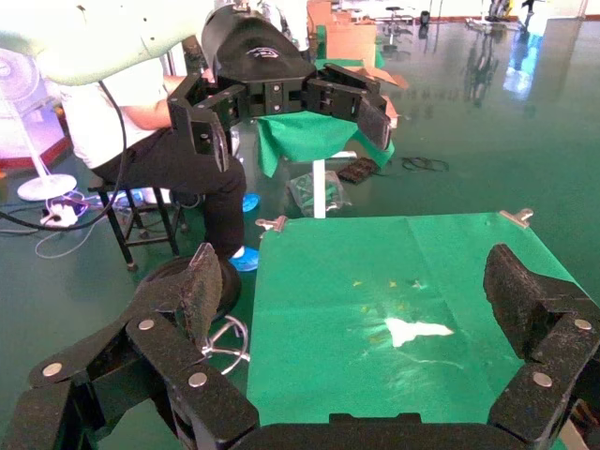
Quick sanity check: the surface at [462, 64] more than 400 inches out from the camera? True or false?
False
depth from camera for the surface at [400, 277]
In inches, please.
30.2 inches
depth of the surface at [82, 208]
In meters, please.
2.402 meters
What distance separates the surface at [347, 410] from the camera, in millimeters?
541 millimeters
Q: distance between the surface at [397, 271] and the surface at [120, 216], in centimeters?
180.8 centimeters
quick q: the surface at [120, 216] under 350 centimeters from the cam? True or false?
True
